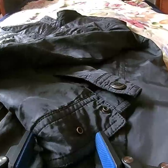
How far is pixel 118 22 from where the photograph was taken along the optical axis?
342 millimetres

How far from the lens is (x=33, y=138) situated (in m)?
0.094

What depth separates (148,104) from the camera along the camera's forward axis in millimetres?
149

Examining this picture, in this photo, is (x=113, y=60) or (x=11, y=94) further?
(x=113, y=60)

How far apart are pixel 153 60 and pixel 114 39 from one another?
3.16 inches

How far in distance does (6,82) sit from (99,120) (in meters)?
0.116

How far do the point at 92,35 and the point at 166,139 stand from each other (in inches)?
7.31

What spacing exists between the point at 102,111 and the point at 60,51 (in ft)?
0.390

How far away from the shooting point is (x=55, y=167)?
0.088m

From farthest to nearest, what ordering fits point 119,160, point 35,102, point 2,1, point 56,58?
point 2,1, point 56,58, point 35,102, point 119,160

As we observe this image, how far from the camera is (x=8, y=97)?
0.121 m

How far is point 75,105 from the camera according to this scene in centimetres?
12.0

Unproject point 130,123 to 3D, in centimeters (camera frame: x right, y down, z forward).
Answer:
(5.1, 4.0, 13.0)

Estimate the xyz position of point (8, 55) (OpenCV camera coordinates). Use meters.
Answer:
(-0.094, -0.040, 0.146)

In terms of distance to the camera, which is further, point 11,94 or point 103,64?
point 103,64

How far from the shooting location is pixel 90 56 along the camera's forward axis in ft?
0.677

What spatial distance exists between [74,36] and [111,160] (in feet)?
0.612

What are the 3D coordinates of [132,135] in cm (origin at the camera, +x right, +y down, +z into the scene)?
(5.1, 4.9, 12.0)

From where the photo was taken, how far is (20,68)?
0.160m

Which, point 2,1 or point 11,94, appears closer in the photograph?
point 11,94

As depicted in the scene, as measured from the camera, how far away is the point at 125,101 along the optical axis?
0.143m

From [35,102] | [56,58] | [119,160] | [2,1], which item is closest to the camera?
[119,160]

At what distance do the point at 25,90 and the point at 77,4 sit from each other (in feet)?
4.369
